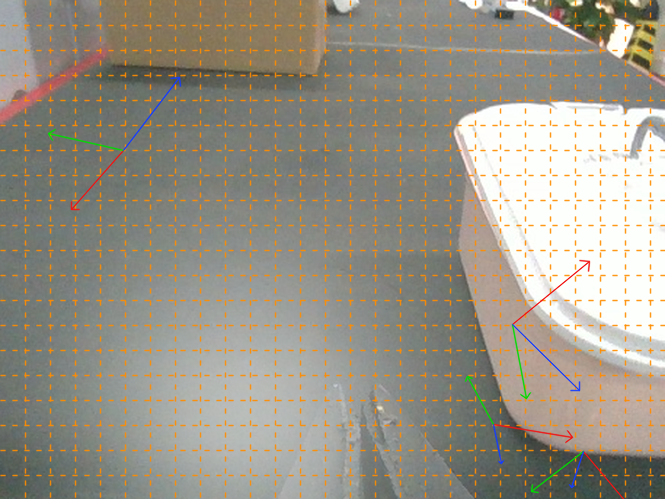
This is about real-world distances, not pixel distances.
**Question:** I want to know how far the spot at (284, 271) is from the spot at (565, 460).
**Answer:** roughly 12.2 inches

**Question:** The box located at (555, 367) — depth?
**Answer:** Maybe 14.6 inches.

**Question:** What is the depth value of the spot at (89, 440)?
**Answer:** Depth: 16.3 inches.

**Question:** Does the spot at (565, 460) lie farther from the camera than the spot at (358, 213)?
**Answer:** no

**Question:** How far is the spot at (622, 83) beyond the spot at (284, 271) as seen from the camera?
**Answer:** About 28.2 inches further away.

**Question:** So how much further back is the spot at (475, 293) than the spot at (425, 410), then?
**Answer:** By about 3.2 inches.

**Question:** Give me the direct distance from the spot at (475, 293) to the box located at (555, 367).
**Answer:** Just about 6.3 inches.

